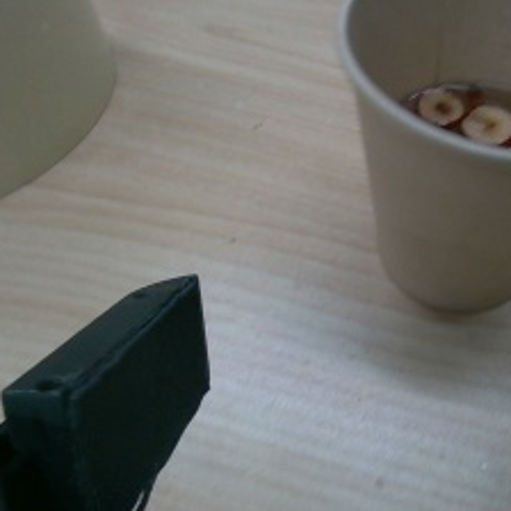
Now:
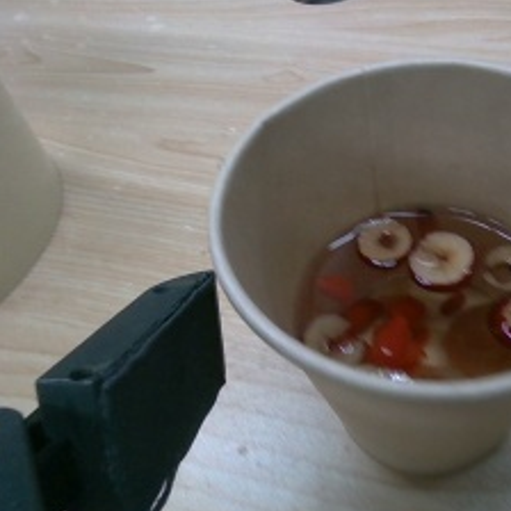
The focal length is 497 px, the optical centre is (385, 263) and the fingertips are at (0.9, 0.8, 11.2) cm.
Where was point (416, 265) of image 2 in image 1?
[467, 128]
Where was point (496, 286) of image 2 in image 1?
out of view
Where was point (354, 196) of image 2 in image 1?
[421, 63]
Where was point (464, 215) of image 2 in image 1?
[510, 93]
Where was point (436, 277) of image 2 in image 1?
[484, 138]
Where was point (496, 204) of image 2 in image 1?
out of view
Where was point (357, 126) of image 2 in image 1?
out of view
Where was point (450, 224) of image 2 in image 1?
[497, 100]
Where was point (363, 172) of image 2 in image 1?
[432, 42]
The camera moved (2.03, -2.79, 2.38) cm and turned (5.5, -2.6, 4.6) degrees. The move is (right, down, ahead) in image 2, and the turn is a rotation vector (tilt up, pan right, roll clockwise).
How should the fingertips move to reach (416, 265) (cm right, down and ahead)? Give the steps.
In image 1: (467, 128)
Lens distortion: small
Corrected for the turn = (467, 128) rotated by (-5.5, 2.6, -4.6) degrees = (479, 170)
Disparity in y = 170 - 265 = -95 px
Pixels from centre = 170 - 263 = -93 px
Depth = (focal length * move down - pixels from centre * move ahead) / disparity = (497 * (-2.79) - (-93) * 2.38) / (-95) = (-1386.63 - (-221.34)) / (-95) = -1165.29 / (-95) = 12.3 cm
Right of the camera = (x - centre x) * depth / focal length = (416 - 385) * 12.3 / 497 = 0.8 cm
Down from the camera = (y - centre y) * depth / focal length = (265 - 263) * 12.3 / 497 = 0.0 cm
From the fingertips = (right, down, depth) - fingertips = (0.8, 0.0, 12.3) - (0.9, 0.8, 11.2) = (-0.1, -0.8, 1.1) cm
Between the fingers? maybe
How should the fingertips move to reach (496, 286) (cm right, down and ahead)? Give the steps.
In image 1: out of view, so can't triangulate
Depth by eye ≈ 12.5 cm
Right of the camera = (x - centre x) * depth / focal length = (496 - 385) * 12.5 / 497 = 2.8 cm
Down from the camera = (y - centre y) * depth / focal length = (286 - 263) * 12.5 / 497 = 0.6 cm
From the fingertips = (right, down, depth) - fingertips = (2.8, 0.6, 12.5) - (0.9, 0.8, 11.2) = (1.9, -0.2, 1.3) cm
Between the fingers? maybe
